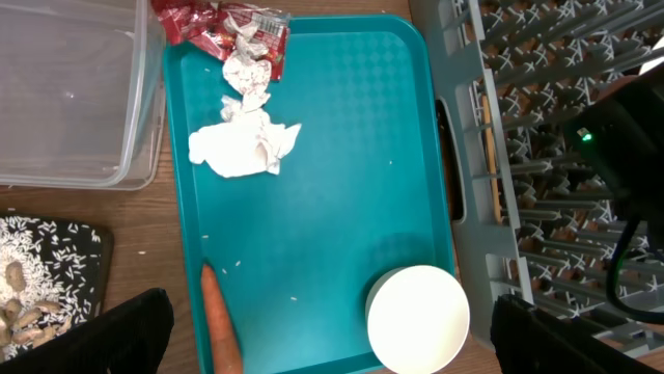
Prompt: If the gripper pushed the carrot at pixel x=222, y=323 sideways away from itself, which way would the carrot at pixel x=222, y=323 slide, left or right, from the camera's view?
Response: left

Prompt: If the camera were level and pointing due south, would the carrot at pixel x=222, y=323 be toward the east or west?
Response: east

